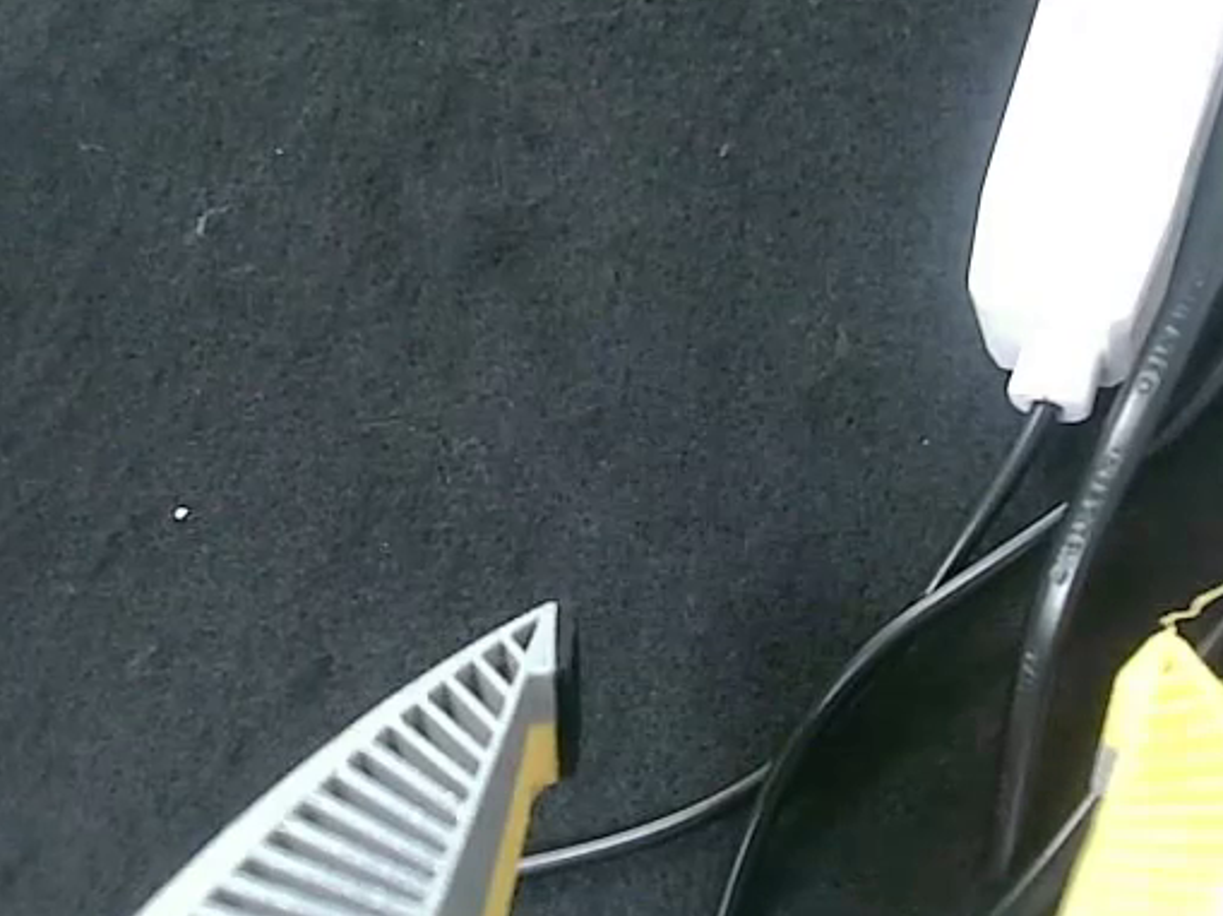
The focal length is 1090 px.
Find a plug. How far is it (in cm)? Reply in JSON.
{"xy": [1120, 75], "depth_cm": 12.8}
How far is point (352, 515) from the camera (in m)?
0.171
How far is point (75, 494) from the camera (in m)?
0.185
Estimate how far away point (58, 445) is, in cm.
18.8
